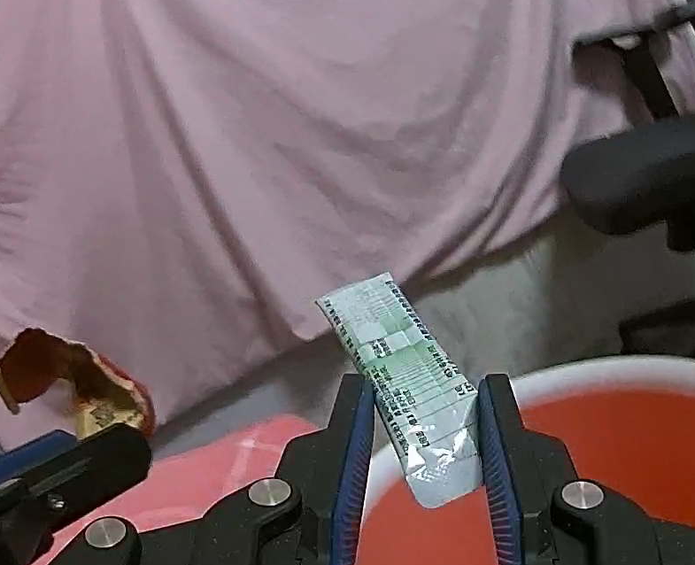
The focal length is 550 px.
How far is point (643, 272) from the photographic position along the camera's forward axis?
107.2 cm

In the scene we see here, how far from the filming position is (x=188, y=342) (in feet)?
3.525

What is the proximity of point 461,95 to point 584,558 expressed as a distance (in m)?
1.004

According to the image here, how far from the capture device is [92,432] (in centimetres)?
15.1

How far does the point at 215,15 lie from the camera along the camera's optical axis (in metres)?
0.923

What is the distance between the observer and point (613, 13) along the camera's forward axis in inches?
36.72

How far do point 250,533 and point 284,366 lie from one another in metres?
1.054

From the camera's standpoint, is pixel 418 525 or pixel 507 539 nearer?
pixel 507 539

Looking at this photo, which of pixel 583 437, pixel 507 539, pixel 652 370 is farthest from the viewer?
pixel 583 437

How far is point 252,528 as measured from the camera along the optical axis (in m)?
0.073

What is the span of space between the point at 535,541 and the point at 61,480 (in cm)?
11.4

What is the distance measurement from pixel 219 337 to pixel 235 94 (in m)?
0.471

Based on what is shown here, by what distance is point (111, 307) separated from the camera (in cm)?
105.2

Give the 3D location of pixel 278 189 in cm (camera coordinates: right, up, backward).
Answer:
(-13.0, 17.2, -100.1)

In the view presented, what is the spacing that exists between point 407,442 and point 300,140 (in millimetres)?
923

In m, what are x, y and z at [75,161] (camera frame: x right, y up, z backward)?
(-0.560, 0.233, -0.992)

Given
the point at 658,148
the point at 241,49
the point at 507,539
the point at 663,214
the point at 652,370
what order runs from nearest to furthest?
1. the point at 507,539
2. the point at 652,370
3. the point at 663,214
4. the point at 658,148
5. the point at 241,49

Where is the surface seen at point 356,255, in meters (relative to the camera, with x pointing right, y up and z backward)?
(0.017, 0.051, -1.037)

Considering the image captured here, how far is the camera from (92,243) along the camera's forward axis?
1024mm

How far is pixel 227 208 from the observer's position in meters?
0.969

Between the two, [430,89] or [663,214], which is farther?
[430,89]

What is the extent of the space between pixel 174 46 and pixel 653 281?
111.9 centimetres

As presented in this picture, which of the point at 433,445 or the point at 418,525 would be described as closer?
the point at 433,445
